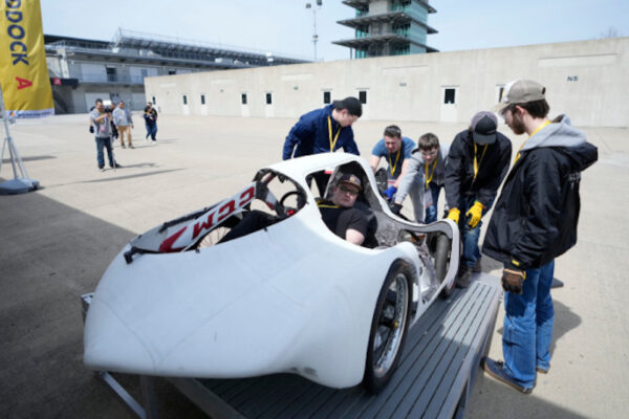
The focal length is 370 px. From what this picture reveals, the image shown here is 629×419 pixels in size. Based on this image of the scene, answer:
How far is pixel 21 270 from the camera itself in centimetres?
402

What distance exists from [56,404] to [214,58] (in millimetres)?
69709

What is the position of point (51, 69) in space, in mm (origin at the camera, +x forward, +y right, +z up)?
(43844, -31189, 16622)

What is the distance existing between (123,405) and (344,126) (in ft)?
10.7

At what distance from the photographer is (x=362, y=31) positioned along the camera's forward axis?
50.0m

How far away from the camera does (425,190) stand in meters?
4.20

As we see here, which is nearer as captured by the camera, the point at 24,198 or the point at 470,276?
the point at 470,276

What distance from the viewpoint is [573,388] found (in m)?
2.51

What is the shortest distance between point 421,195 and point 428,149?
0.75m

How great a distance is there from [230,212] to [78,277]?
231cm

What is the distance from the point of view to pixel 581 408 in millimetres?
2334

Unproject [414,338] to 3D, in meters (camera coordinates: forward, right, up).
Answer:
(2.55, 0.69, -0.89)

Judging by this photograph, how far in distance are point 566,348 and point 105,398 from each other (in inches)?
133

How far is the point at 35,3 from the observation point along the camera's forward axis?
21.7 ft

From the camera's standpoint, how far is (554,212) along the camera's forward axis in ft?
6.68

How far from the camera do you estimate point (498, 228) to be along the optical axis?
234cm

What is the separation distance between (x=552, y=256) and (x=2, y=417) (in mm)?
3418

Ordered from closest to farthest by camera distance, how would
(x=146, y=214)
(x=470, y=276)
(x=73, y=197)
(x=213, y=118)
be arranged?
(x=470, y=276) < (x=146, y=214) < (x=73, y=197) < (x=213, y=118)

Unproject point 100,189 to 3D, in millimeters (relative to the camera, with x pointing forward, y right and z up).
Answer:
(7676, -4458, 425)

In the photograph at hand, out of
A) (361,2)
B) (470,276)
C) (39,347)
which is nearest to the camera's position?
(39,347)

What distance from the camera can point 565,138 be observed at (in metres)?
2.02

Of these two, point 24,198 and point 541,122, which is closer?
point 541,122
